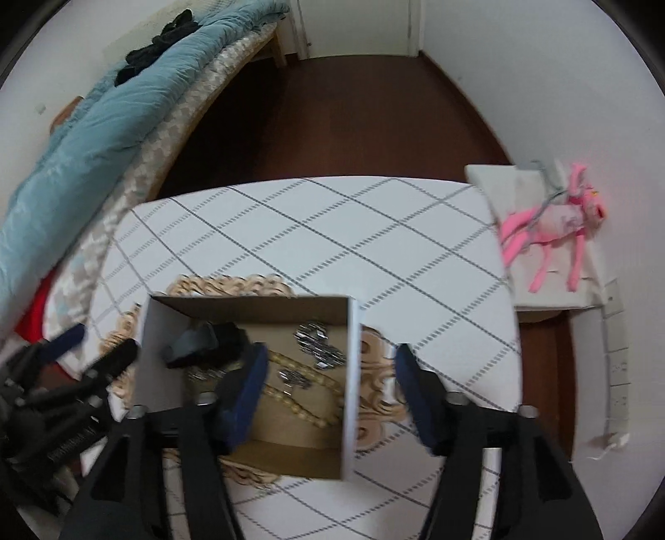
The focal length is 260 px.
Need depth of the box located at (x=158, y=362) from the camera. -> 17.9 cm
Say how far the box located at (x=158, y=362) is from the beads located at (x=301, y=413). -> 13.2 cm
Now determine: the beads located at (x=301, y=413) or pixel (x=227, y=136), which is farther from the camera? -> Pixel (x=227, y=136)
Estimate depth: pixel (x=330, y=205). -> 27.0 cm
I'd like the distance from the camera to pixel (x=381, y=274). -> 23.5 cm
From this vantage point, how far off is pixel (x=114, y=337)? -> 23.9 cm
Camera-to-pixel (x=445, y=376) range? -> 19.3 cm
am i right that pixel (x=335, y=88) is further from camera than pixel (x=429, y=301)
(yes/no) -> Yes
